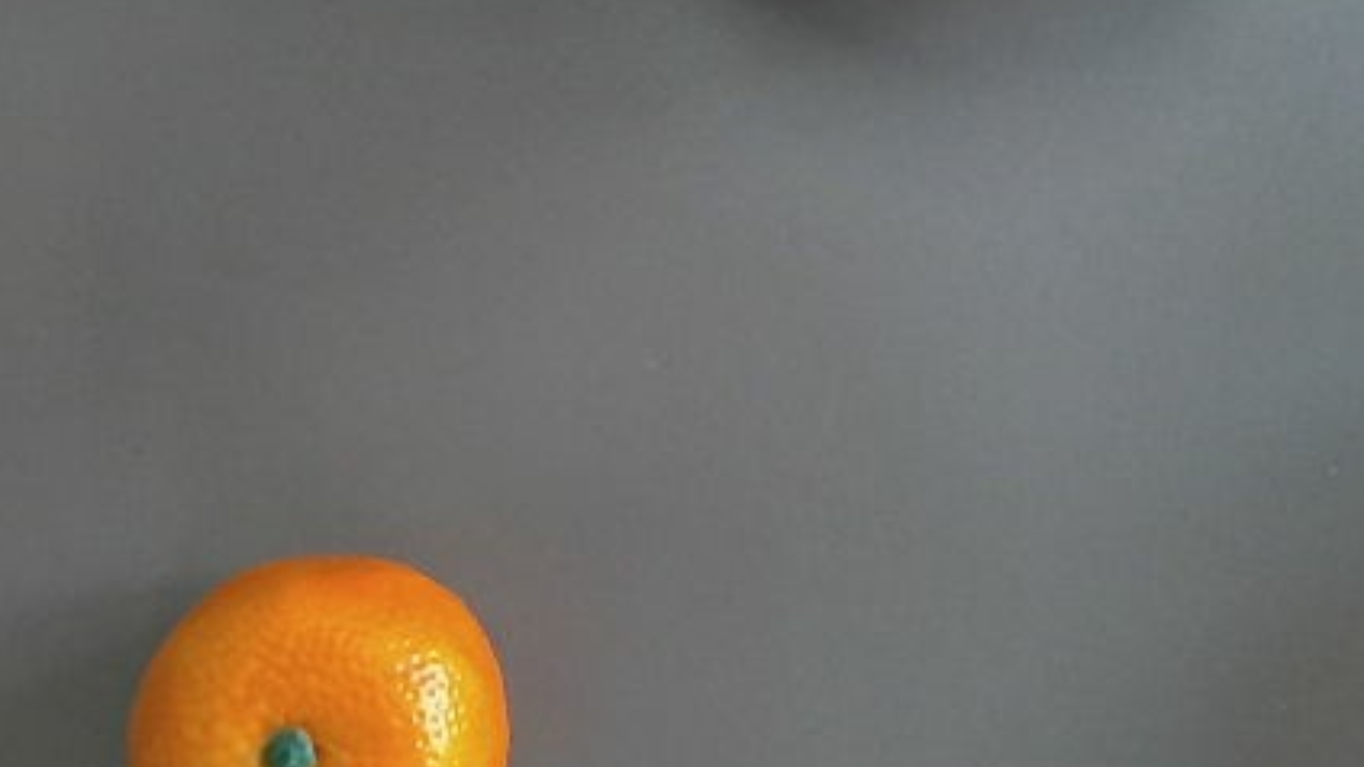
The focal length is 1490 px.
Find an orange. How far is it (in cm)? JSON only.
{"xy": [317, 729], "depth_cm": 26.6}
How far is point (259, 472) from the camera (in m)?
0.325
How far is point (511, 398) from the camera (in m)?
0.327
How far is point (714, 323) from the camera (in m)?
0.328
